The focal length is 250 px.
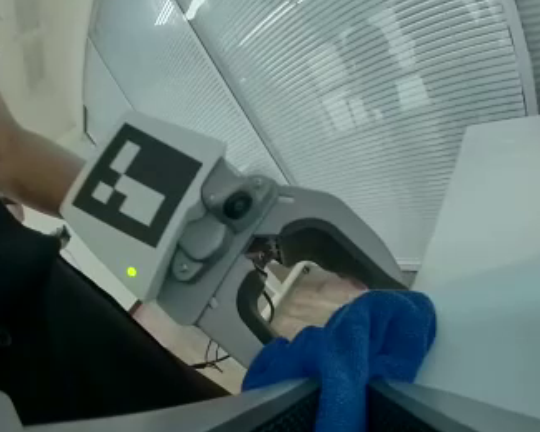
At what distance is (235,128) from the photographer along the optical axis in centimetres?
134.7

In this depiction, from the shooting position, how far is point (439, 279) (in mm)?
181

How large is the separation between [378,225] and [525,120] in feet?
2.833

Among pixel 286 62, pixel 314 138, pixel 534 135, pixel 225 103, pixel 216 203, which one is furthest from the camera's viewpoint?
pixel 225 103

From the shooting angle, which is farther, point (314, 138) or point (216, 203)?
point (314, 138)

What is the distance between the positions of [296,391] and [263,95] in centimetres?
117.5

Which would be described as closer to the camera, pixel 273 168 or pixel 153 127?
pixel 153 127

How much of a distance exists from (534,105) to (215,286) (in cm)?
82.6

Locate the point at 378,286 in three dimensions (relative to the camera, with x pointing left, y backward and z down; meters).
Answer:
(-0.072, -0.153, 0.048)

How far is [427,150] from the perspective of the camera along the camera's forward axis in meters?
0.737

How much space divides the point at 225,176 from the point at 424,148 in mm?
834

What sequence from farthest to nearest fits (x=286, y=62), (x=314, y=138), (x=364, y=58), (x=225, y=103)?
(x=225, y=103)
(x=314, y=138)
(x=286, y=62)
(x=364, y=58)

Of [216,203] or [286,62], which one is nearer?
[216,203]

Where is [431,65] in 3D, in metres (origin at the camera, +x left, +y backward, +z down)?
(-0.423, -0.579, -0.458)

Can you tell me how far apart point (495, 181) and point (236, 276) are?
0.311m

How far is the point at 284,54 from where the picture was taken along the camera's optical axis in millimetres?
898

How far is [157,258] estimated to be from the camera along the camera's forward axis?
0.127 m

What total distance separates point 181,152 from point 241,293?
0.280 ft

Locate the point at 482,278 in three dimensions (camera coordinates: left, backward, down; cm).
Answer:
(-17.1, -15.0, 4.8)

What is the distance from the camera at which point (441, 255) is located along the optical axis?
0.202 metres

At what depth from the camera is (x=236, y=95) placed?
3.907 ft

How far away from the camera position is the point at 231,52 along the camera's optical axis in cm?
104.9

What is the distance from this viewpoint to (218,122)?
4.606ft
